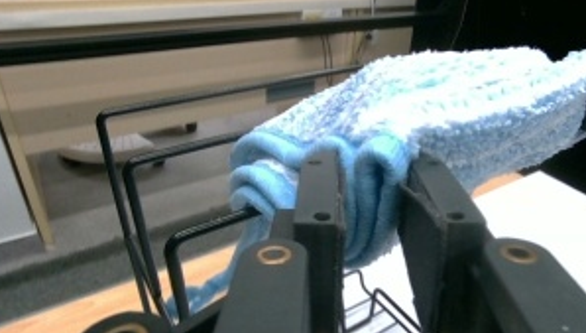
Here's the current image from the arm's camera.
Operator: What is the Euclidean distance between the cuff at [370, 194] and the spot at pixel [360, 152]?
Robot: The distance separating the cuff at [370, 194] and the spot at pixel [360, 152] is roughly 0.4 inches.
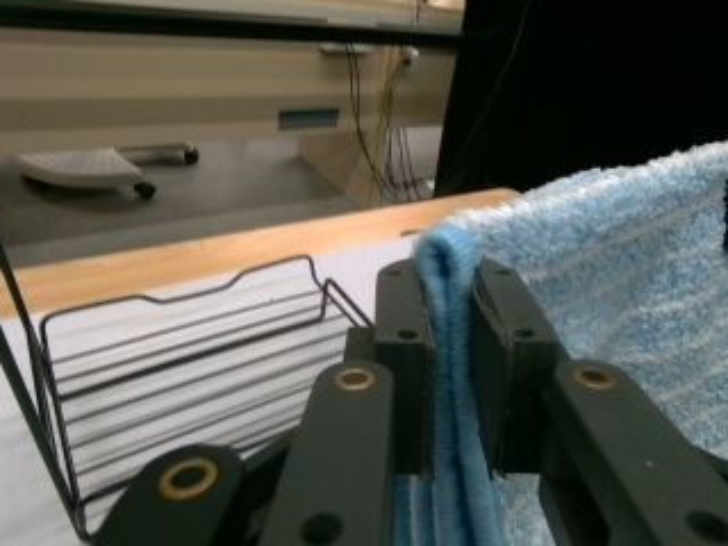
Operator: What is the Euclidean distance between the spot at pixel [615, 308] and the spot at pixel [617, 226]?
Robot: The distance separating the spot at pixel [615, 308] and the spot at pixel [617, 226] is roughly 0.8 inches.
